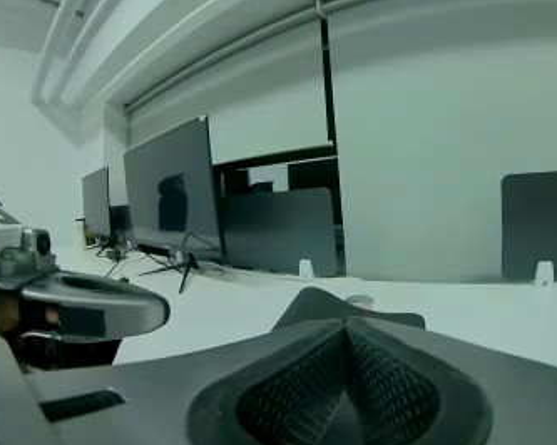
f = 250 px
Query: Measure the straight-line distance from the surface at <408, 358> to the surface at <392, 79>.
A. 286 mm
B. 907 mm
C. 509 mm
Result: B
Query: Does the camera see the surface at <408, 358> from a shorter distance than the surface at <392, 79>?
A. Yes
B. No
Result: A
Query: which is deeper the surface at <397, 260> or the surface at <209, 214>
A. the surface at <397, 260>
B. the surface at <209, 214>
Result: A
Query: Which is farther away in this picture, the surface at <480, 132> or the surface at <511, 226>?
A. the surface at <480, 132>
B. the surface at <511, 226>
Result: A
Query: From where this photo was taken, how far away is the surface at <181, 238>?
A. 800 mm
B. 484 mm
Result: A
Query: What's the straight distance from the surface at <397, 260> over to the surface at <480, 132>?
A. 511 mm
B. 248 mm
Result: A
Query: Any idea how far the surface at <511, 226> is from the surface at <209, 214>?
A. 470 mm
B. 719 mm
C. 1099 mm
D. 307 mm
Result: B
